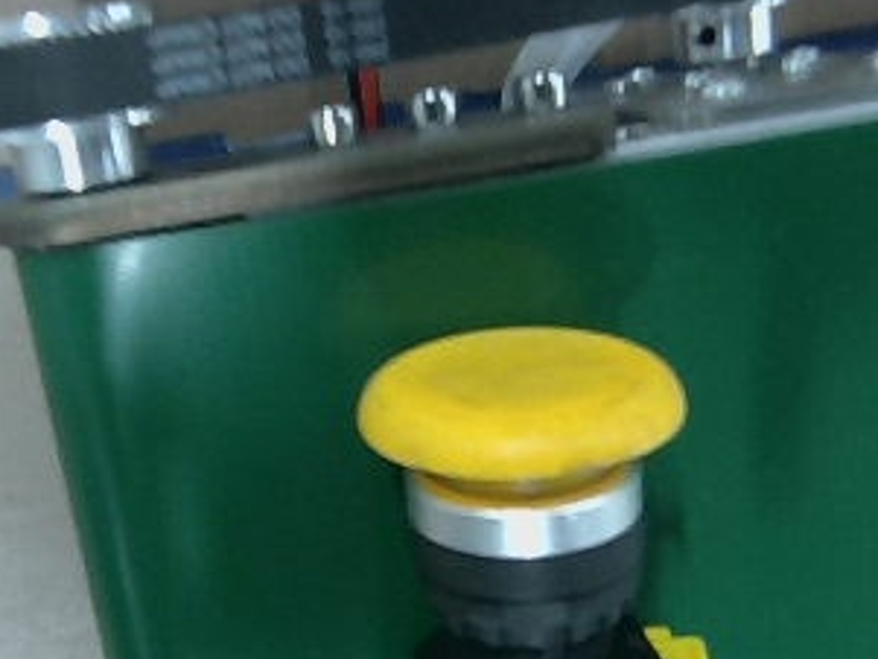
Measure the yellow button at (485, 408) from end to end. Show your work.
Real size ≈ 4.0 cm
Opposite edges: (360, 408), (684, 408)
Apparent size = 684 − 360 = 324 px
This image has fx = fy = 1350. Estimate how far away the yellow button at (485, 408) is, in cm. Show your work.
Depth = focal length × real size ÷ apparent size = 1350 × 4.0 ÷ 324 = 16.7 cm
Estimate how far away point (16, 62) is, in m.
0.164
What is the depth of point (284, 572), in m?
0.186
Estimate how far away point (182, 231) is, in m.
0.171
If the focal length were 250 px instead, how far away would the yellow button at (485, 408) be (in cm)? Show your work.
Depth = focal length × real size ÷ apparent size = 250 × 4.0 ÷ 324 = 3.1 cm
